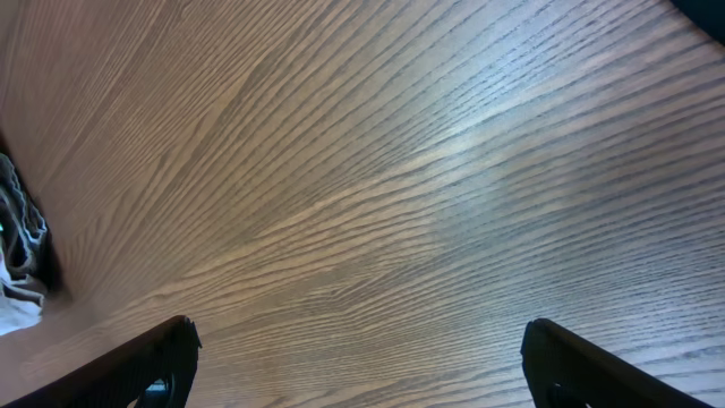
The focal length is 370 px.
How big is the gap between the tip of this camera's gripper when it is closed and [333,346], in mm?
258

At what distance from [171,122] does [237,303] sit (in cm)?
19.4

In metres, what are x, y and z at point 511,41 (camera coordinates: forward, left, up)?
(0.204, -0.085, 0.090)

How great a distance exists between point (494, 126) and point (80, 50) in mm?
443

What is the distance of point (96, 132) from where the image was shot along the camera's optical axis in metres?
0.42

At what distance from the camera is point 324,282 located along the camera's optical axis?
12.53 inches

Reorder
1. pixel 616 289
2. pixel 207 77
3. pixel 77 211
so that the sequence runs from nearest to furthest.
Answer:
pixel 616 289 → pixel 207 77 → pixel 77 211

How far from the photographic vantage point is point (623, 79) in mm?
185

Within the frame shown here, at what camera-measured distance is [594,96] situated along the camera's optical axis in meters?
0.19

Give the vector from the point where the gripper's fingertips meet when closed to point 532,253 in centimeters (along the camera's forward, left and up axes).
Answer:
(13.4, -10.9, 0.3)

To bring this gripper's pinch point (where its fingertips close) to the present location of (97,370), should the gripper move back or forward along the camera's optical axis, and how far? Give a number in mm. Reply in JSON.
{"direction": "back", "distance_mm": 31}

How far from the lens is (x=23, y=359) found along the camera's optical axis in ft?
2.61

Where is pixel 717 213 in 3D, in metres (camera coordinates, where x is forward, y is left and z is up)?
(0.181, -0.178, -0.006)

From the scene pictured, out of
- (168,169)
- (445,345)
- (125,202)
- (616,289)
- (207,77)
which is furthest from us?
(125,202)

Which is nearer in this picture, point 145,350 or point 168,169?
point 145,350

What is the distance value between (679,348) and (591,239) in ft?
0.25

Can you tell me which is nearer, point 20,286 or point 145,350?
point 145,350

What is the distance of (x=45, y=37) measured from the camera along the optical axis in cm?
42.4

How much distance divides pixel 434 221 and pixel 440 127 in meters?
0.06

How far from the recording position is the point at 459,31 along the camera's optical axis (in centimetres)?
21.6

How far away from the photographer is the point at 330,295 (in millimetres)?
319

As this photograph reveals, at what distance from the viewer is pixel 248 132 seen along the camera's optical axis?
314 mm

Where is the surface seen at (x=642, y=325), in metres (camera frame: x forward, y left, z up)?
(0.210, -0.164, -0.071)

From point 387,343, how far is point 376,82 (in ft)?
0.68

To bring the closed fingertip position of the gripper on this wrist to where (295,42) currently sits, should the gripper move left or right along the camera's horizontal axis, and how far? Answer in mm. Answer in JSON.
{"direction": "left", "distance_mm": 47}

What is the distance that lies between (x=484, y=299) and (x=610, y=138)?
12.6 cm

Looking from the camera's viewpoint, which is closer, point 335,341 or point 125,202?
point 335,341
